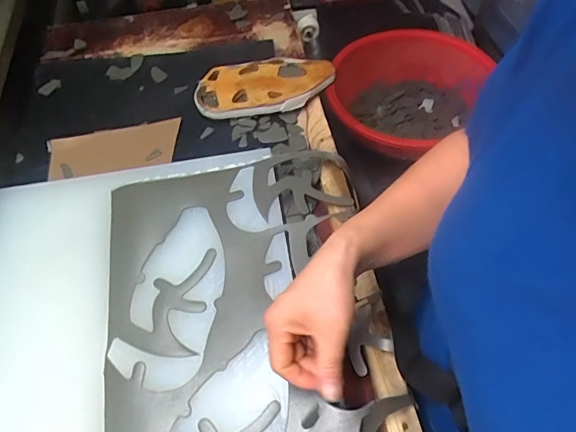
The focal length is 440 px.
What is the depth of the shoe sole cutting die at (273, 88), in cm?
69.3
